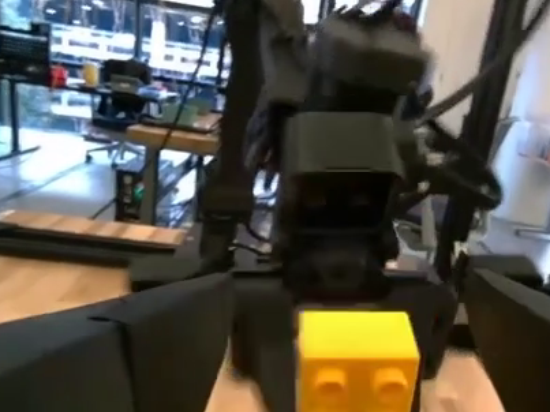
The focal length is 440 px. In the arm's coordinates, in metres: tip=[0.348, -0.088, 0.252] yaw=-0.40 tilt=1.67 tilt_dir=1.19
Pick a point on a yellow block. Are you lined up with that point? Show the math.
Yellow block: at (356, 344)
Where the gripper would land, going straight down: below the image
Error right in the image ~ 0.002 m
Error up in the image ~ -0.008 m (measured in the arm's xy plane; from this camera angle, the point appears above the landing spot)
Image right, in the arm's axes = (cos(yaw), sin(yaw)) = (cos(-0.40), sin(-0.40)) = (0.921, -0.389)
Image up, in the arm's axes = (-sin(yaw), cos(yaw)) = (0.389, 0.921)
Move = error right * image right + error up * image up = 0.002 * (0.921, -0.389) + (-0.008) * (0.389, 0.921) = (-0.001, -0.008) m
Target = tip + move = (0.348, -0.088) + (-0.001, -0.008) = (0.347, -0.096) m
Distance to move = sqrt((-0.001)**2 + (-0.008)**2) = 0.008 m
Lined up (within 0.02 m)? 0.008 < 0.02, so yes
